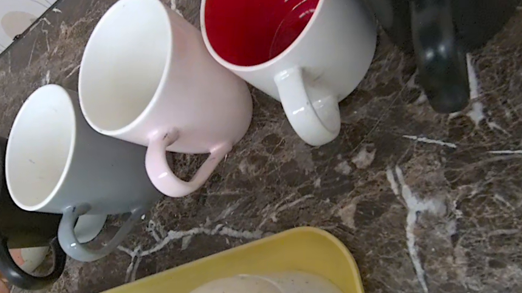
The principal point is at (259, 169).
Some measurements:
- Along the camera axes (x right, y down, z forward), how far is the pink-handled mug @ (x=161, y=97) from the camera in each direction? Give signed values in inches.
= (-2.2, -1.5, 8.8)
